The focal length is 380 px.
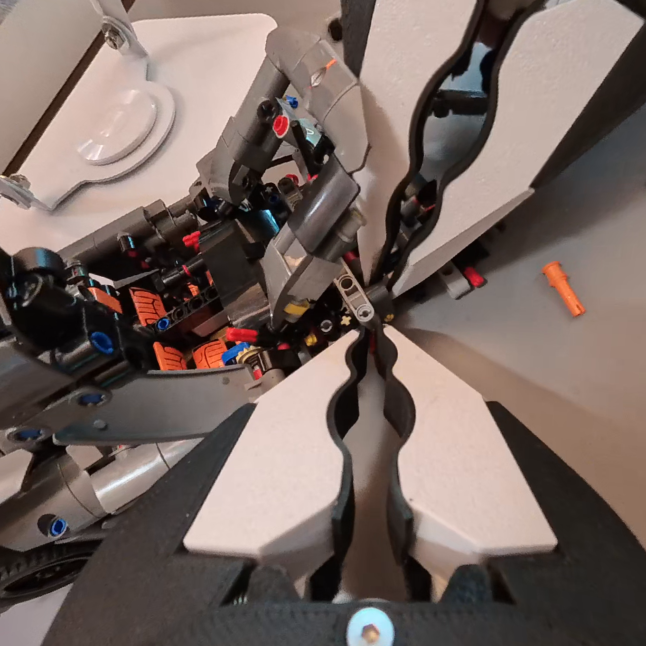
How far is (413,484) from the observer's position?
6.8 cm

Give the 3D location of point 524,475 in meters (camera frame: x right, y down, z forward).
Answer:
(0.040, 0.030, 0.067)

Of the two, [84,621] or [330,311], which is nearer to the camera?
[84,621]

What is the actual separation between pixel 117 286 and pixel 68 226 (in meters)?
0.135

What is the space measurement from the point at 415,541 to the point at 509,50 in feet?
0.392

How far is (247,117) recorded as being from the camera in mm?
145

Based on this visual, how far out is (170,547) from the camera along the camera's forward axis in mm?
63

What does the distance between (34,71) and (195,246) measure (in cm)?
33.7

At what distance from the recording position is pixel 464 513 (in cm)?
6.2

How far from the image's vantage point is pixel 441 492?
0.217 feet

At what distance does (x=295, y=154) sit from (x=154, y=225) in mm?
77

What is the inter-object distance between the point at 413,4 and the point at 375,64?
0.015 meters

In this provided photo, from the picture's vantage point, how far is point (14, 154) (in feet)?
1.161

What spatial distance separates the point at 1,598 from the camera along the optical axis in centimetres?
14.4

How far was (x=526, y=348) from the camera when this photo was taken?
144 mm

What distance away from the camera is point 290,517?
6.5 cm

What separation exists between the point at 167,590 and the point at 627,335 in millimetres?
163

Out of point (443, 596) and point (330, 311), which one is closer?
point (443, 596)

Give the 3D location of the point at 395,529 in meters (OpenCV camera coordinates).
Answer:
(0.015, 0.041, 0.069)

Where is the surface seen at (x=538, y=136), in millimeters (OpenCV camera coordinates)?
(62, -51, 107)
